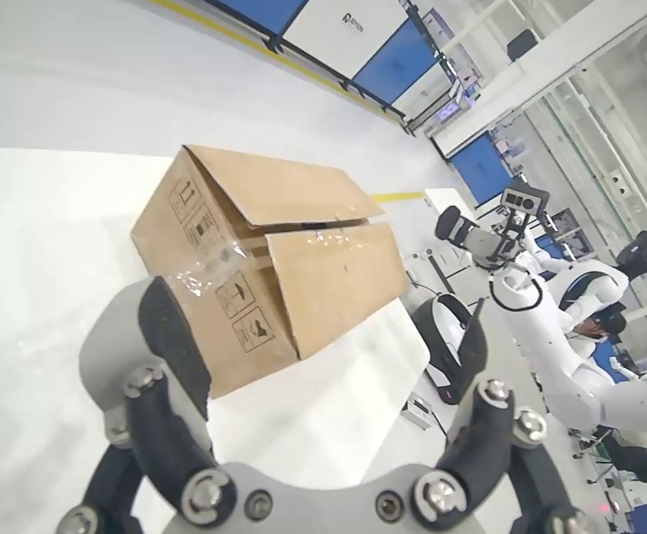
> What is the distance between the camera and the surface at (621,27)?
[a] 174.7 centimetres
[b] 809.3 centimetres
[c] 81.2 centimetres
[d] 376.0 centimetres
[d]
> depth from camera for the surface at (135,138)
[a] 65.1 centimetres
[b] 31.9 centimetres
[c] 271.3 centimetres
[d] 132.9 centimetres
[d]
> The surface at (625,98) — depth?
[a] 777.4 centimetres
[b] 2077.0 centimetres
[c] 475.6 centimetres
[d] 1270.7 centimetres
[c]
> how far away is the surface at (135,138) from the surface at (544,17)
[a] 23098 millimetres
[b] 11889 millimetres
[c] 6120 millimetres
[c]
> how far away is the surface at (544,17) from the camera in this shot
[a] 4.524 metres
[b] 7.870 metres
[a]
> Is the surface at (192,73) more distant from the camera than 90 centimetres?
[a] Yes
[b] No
[a]
